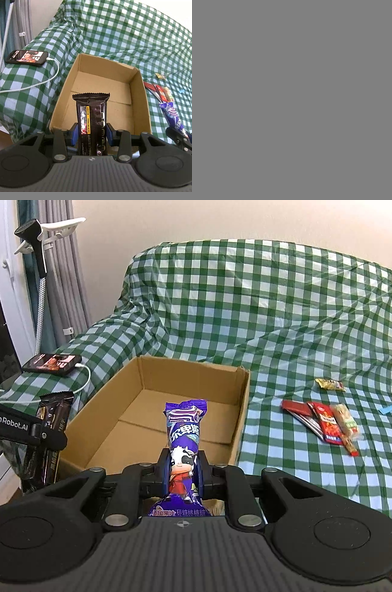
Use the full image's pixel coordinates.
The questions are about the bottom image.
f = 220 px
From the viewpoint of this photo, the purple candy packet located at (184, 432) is 0.141 m away.
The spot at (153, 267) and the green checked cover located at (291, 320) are 0.521 m apart.
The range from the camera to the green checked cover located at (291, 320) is 0.669 m.
